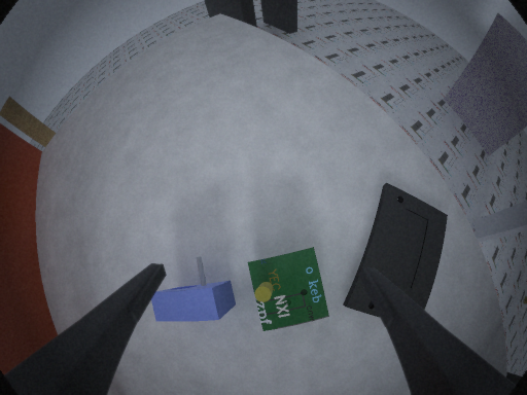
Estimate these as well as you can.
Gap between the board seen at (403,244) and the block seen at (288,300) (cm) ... 4 cm
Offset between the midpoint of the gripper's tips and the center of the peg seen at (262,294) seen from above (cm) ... 3 cm
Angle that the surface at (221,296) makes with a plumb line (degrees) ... 0 deg
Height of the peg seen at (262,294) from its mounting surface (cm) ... 4 cm
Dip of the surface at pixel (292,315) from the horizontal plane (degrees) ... 0 deg
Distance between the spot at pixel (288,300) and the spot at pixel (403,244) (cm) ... 21 cm
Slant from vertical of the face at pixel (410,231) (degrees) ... 90 deg
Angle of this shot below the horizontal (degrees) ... 72 deg
